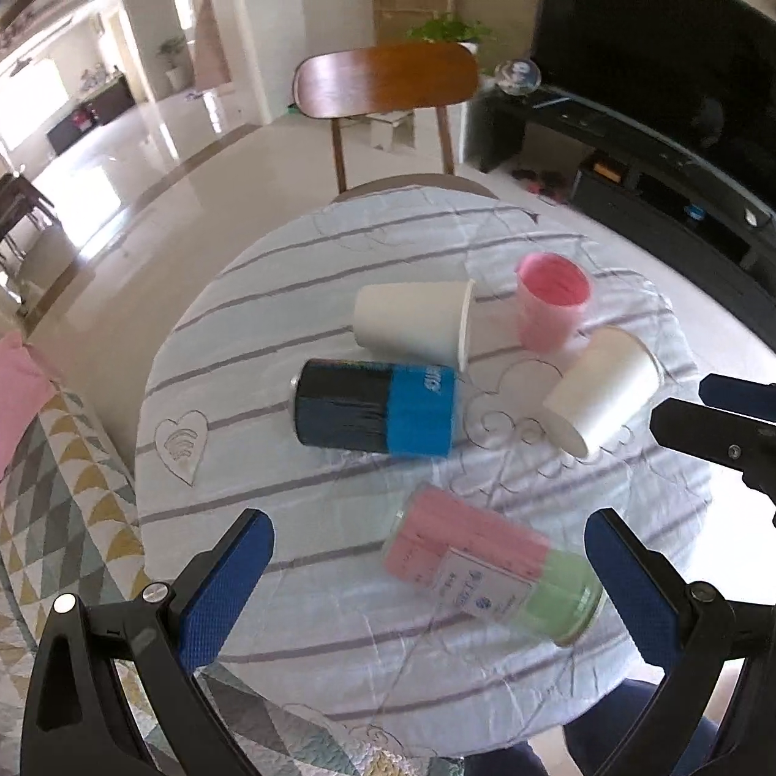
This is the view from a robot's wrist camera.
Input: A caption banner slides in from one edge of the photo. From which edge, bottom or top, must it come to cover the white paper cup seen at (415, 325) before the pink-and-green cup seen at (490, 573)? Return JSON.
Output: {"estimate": "top"}
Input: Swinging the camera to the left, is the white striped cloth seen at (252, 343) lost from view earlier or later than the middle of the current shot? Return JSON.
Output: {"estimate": "later"}
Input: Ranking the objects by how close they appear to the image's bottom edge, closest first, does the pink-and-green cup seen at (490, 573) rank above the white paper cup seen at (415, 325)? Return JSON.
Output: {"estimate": "yes"}
